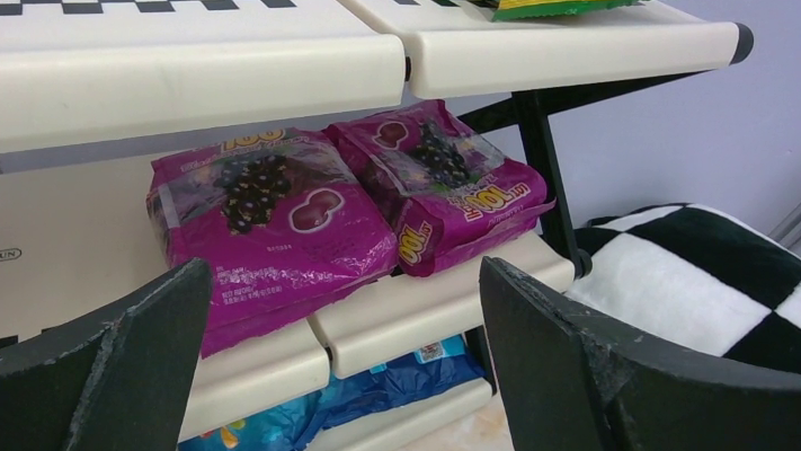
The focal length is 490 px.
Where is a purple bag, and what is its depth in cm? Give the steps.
Pixel: (261, 208)
Endpoints: (169, 262), (363, 190)
Size in pixels = √((363 − 169)² + (262 − 190)²) = 207 px
True size ≈ 12.9 cm
Distance from the camera = focal length × true size ÷ size in pixels = 490 × 12.9 ÷ 207 = 30.5 cm
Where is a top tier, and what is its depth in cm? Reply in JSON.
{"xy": [46, 42], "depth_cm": 14.3}
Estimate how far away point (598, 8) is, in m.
0.232
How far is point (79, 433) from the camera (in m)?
0.075
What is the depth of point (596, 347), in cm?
8.2
